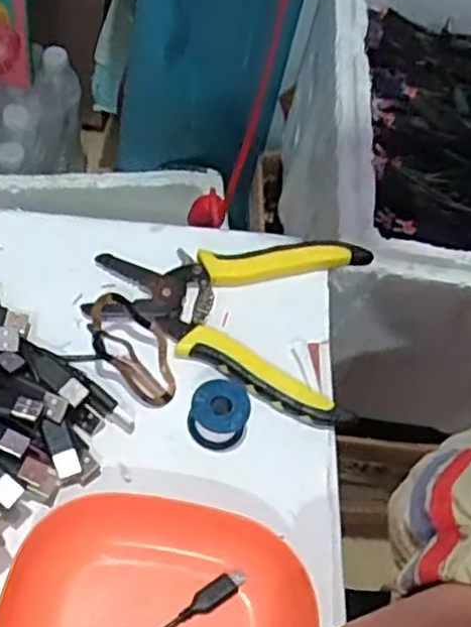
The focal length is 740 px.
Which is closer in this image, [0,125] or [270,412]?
[270,412]

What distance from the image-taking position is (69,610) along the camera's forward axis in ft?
1.080

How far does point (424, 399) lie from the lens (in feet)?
2.086

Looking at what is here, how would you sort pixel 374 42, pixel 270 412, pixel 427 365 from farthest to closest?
pixel 374 42, pixel 427 365, pixel 270 412

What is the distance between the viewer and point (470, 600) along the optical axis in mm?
274

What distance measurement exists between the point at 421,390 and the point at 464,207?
0.154 m

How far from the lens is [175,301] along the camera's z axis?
1.399 ft

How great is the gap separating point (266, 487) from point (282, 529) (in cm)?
2.3

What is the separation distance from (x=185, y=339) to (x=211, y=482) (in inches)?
3.19

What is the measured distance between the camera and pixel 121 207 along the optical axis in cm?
86.3

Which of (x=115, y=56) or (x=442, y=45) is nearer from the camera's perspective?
(x=442, y=45)

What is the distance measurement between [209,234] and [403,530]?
21.6cm

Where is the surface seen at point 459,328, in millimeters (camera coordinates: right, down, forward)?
(156, 13, 548)

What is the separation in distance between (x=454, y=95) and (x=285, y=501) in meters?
0.385

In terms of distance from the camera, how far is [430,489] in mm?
326

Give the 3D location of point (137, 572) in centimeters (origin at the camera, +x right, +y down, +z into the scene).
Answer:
(-4.7, 12.4, 34.1)

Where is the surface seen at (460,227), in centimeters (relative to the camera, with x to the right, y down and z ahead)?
(15.5, -5.8, 55.1)

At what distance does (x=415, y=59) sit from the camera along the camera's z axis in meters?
0.661

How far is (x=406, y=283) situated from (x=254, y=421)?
0.166 metres

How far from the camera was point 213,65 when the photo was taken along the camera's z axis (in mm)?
778

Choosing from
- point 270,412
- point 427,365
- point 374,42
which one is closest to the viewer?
point 270,412

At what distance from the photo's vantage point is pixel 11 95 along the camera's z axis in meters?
0.892

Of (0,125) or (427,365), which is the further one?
(0,125)
